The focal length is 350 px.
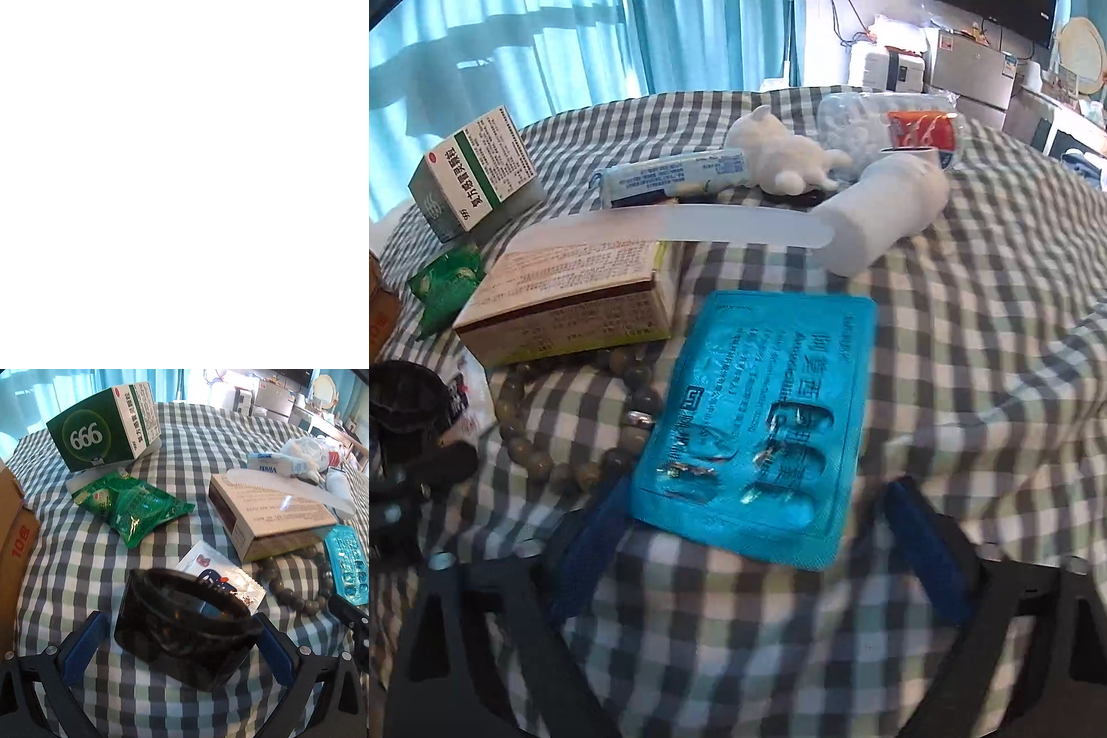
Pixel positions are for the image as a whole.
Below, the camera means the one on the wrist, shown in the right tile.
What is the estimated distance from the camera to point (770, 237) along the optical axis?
0.118m

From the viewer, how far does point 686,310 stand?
5.61 inches

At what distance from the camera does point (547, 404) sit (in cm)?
13.0

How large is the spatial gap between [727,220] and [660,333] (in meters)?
0.050

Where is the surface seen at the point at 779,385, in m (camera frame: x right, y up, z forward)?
(0.013, -0.005, 0.111)

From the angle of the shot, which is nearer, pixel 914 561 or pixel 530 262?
pixel 914 561

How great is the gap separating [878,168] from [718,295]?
10.0cm

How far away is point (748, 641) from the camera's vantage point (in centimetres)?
7.8

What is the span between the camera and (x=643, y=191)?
0.469ft

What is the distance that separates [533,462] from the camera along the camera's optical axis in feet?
0.376

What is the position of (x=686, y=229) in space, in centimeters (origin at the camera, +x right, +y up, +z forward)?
(-2.0, 5.3, 12.6)

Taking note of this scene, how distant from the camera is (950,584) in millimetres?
59

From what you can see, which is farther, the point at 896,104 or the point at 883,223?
the point at 896,104

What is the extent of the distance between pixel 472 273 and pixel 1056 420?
1.066ft

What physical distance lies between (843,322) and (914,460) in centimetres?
5.3

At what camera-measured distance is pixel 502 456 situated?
0.390 feet

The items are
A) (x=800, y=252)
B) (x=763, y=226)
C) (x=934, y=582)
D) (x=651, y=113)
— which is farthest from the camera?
(x=651, y=113)
